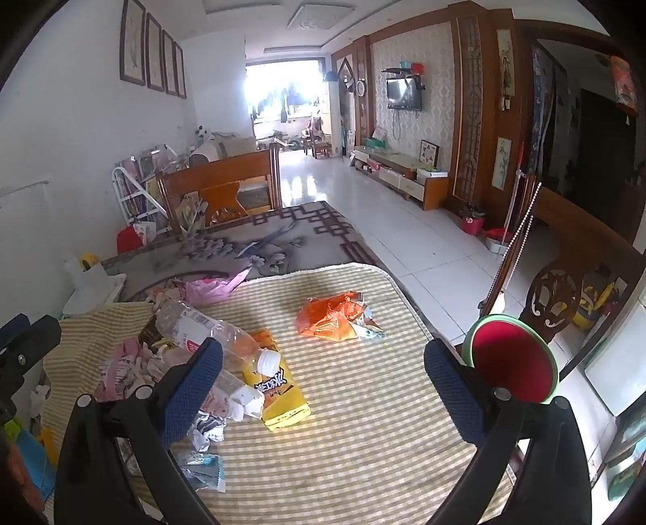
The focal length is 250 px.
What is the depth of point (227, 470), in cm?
20.4
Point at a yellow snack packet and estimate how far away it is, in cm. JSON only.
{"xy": [286, 405], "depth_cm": 24.5}
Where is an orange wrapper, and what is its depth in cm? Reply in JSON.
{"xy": [339, 318], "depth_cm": 33.2}
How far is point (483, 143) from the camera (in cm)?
169.9
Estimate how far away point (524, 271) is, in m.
1.554
